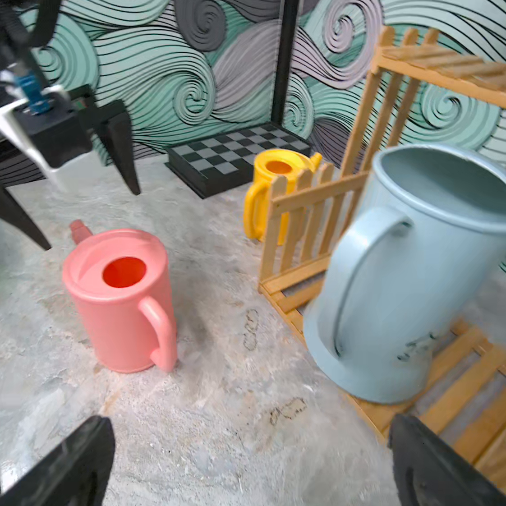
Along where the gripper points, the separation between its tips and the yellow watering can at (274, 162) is 42.4 centimeters.
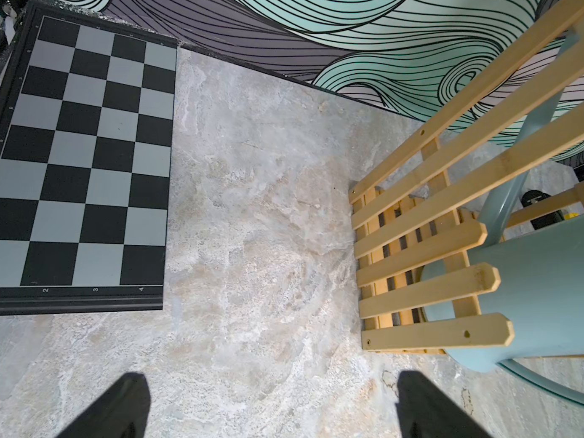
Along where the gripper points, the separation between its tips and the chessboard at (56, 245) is 14.7 centimeters.
